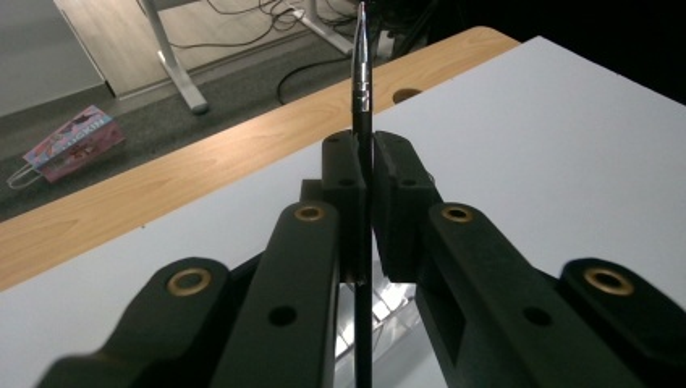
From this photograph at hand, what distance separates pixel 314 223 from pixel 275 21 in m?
2.09

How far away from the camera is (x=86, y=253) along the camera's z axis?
29.5cm

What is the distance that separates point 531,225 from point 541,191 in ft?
0.15

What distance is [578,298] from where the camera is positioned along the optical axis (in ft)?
0.20

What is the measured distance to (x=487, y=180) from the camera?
356mm

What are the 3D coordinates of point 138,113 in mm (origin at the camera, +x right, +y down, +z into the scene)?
(-828, -325, 1412)

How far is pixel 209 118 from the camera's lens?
140.8cm

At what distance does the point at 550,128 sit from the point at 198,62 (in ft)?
5.42

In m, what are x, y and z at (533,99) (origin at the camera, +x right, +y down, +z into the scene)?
(0.238, -0.119, 0.438)

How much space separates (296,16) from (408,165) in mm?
2096

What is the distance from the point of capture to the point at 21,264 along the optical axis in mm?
313

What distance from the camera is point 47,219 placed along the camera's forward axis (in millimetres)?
343

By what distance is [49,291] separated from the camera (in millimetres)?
273

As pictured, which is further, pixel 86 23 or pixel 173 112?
pixel 86 23

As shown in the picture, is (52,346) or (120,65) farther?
(120,65)

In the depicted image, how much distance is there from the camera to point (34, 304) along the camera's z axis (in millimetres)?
267

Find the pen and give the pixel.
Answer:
(361,89)

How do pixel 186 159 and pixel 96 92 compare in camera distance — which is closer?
pixel 186 159
